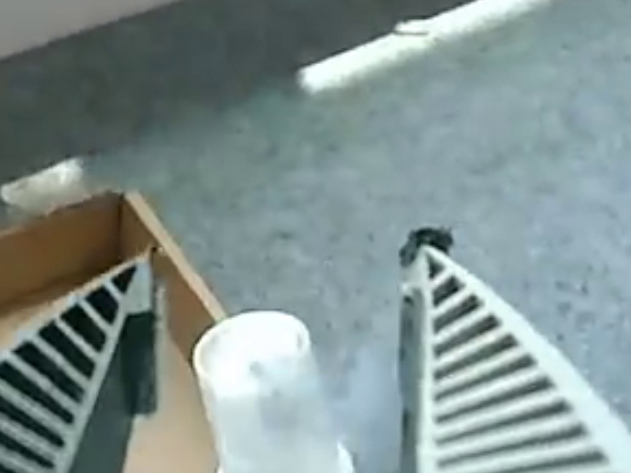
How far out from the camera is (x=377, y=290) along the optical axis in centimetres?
44.9

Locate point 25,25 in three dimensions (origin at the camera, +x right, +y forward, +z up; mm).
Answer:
(-160, 526, 116)

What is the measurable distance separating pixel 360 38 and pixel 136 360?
47.9cm

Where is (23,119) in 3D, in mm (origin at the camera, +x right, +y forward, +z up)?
(-151, 496, 60)

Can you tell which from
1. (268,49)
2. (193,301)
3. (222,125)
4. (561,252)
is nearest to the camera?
(193,301)

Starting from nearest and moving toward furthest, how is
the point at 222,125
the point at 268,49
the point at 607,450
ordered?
the point at 607,450
the point at 222,125
the point at 268,49

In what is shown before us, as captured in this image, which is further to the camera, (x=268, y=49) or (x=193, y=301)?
(x=268, y=49)

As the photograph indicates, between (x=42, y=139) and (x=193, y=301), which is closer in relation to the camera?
(x=193, y=301)

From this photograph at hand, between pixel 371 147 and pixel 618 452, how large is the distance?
0.425m

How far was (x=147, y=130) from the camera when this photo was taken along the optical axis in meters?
0.503

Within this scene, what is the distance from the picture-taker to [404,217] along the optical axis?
1.583 feet

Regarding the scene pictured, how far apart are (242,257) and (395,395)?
0.303 ft

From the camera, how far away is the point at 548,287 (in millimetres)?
463

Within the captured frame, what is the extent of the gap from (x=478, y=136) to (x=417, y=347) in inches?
16.87

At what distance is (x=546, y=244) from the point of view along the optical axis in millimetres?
482

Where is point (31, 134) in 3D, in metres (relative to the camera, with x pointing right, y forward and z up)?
(-0.144, 0.489, 0.051)

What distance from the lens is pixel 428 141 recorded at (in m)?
0.525

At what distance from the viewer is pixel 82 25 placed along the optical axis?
1.808 feet

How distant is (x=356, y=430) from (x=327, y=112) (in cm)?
19.3

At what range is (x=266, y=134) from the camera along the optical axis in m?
0.512

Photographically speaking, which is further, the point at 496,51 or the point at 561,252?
the point at 496,51

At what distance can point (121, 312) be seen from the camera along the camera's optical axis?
12.2 centimetres
